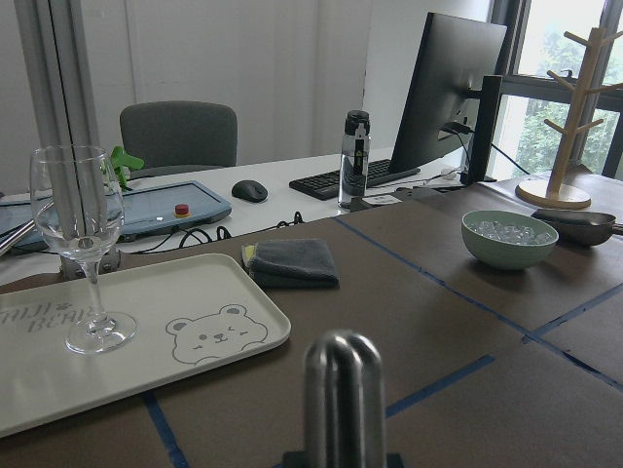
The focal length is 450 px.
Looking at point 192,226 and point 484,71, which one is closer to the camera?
point 192,226

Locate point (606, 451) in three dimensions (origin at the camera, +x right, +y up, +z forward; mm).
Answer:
(246, -179, 374)

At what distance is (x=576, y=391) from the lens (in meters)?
0.439

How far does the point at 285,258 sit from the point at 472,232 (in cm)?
26.8

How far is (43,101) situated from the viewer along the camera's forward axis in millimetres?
489

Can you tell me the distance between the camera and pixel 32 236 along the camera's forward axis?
0.861 metres

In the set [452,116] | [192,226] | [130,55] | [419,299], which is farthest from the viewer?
[130,55]

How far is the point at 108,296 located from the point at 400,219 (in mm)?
505

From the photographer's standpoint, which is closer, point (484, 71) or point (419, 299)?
point (419, 299)

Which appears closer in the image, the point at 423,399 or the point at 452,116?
the point at 423,399

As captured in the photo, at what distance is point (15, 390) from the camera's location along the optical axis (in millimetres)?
402

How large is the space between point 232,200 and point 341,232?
483 mm

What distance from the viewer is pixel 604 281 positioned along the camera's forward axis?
2.112 feet

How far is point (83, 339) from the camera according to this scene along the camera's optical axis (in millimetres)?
465

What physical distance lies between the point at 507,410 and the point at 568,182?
0.862 m

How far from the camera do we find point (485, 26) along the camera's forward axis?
1041 mm

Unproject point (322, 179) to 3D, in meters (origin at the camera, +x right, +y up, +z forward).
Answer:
(0.031, 0.164, 1.308)

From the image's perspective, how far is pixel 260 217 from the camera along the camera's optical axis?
3.486ft

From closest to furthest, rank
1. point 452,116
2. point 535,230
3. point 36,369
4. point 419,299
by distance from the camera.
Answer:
point 36,369 < point 419,299 < point 535,230 < point 452,116

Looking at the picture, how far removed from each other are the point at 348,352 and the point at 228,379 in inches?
13.66

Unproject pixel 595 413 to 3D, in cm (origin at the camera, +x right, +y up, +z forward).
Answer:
(26.0, -16.2, 41.3)

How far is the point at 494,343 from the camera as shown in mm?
502

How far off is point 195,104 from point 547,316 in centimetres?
156.6
